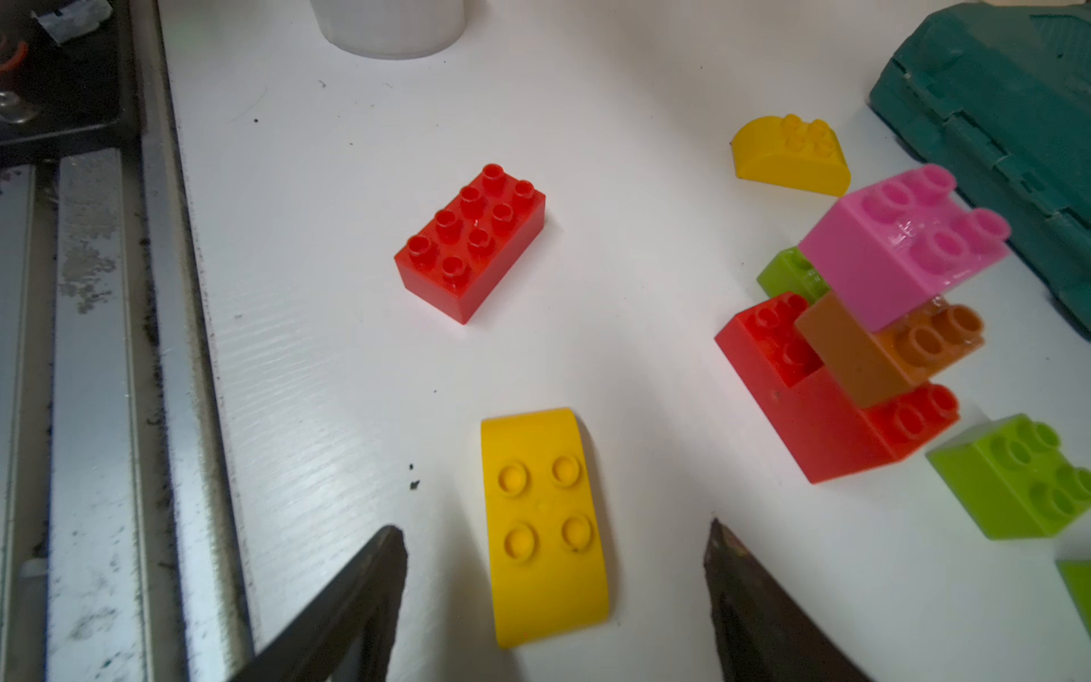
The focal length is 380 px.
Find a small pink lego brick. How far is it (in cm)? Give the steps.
Pixel: (895, 245)
Opposite edges: (874, 185), (938, 295)
Size in pixels = √((938 - 874)² + (295 - 185)²) = 127 px
Physical size ≈ 2.9 cm
Distance from the camera = focal length × physical size / size in pixels = 380 × 2.9 / 127 = 8.7 cm
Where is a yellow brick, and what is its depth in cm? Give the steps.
Pixel: (547, 566)
Opposite edges: (488, 533), (597, 520)
Size in pixels = √((597 - 488)² + (533 - 520)²) = 110 px
Physical size ≈ 3.1 cm
Distance from the camera = focal length × physical size / size in pixels = 380 × 3.1 / 110 = 10.7 cm
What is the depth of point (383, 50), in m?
0.238
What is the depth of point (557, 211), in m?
0.195
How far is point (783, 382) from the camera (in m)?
0.139
